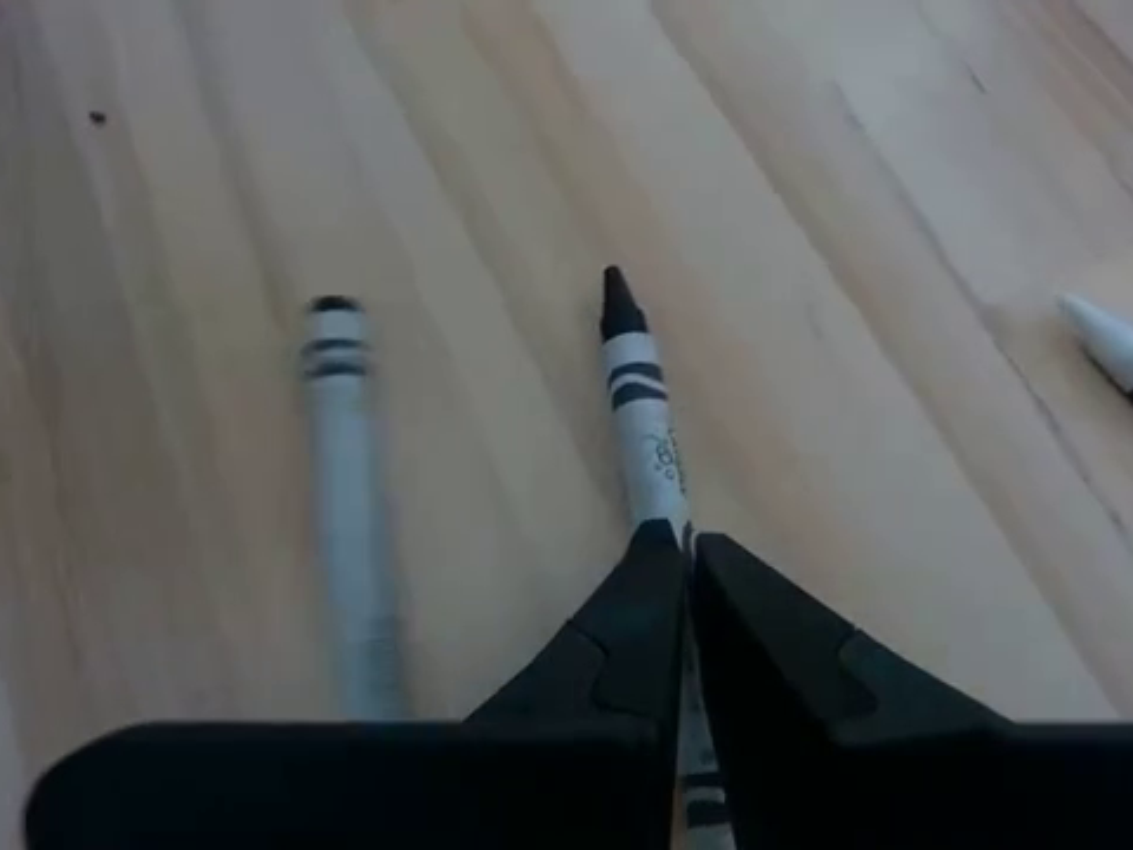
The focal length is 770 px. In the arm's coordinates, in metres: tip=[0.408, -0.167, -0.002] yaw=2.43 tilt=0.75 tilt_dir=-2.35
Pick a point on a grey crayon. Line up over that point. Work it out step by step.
Grey crayon: at (336, 352)
Spot straight below the gripper: (695, 562)
Error right in the image: about -0.052 m
Error up in the image: about 0.029 m
Image right, in the arm's axes = (cos(yaw), sin(yaw)) = (cos(2.43), sin(2.43)) = (-0.757, 0.653)
Image up, in the arm's axes = (-sin(yaw), cos(yaw)) = (-0.653, -0.757)
Move = error right * image right + error up * image up = -0.052 * (-0.757, 0.653) + 0.029 * (-0.653, -0.757) = (0.020, -0.056) m
New position = tip + move = (0.408, -0.167) + (0.020, -0.056) = (0.428, -0.223) m
Distance to move = sqrt(0.020^2 + (-0.056)^2) = 0.059 m
Already lined up (within 0.02 m)? 0.059 >= 0.02, so no
